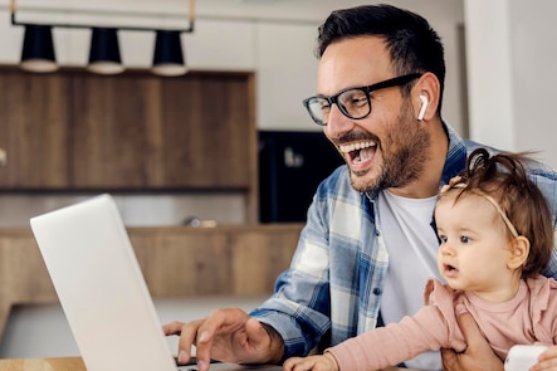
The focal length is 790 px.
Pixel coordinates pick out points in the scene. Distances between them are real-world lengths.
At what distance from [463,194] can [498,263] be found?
12 cm

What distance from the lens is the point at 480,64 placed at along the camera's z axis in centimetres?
484

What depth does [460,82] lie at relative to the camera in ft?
20.5

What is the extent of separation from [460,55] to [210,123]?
2058 millimetres

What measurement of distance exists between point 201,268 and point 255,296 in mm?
319

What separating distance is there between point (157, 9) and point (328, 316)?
460cm

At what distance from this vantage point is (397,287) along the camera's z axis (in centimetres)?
155

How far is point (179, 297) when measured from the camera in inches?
147

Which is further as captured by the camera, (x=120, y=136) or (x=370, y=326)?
(x=120, y=136)

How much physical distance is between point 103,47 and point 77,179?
1.52m

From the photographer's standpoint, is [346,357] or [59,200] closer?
[346,357]

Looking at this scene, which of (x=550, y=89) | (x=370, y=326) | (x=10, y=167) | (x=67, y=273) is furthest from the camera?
(x=10, y=167)

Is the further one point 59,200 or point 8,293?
point 59,200

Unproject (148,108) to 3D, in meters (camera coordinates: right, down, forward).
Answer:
(-0.95, -0.56, 5.84)

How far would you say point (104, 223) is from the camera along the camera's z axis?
0.85 meters

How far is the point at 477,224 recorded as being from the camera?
123 centimetres

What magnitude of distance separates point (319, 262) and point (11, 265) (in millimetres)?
2280

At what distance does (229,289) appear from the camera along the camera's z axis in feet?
12.2

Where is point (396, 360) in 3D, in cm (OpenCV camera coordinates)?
(18, 26, 116)

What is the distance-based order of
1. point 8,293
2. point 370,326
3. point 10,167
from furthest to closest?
point 10,167 → point 8,293 → point 370,326

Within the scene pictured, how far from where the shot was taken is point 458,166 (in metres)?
1.55

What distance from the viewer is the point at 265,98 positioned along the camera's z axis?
19.7 feet

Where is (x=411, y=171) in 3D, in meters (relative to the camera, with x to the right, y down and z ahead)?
(0.27, -0.03, 1.57)
